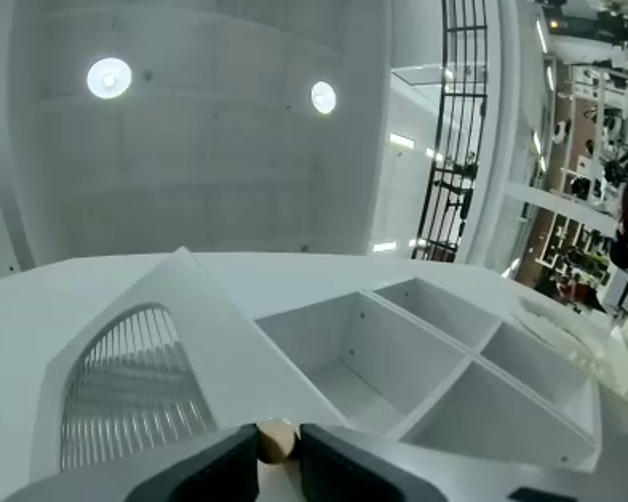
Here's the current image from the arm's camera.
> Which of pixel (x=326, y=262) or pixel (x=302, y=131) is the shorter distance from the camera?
Pixel (x=326, y=262)
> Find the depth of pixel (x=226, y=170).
Approx. 430 cm
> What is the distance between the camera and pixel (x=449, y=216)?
Approx. 493 cm
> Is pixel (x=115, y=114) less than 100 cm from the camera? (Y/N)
N
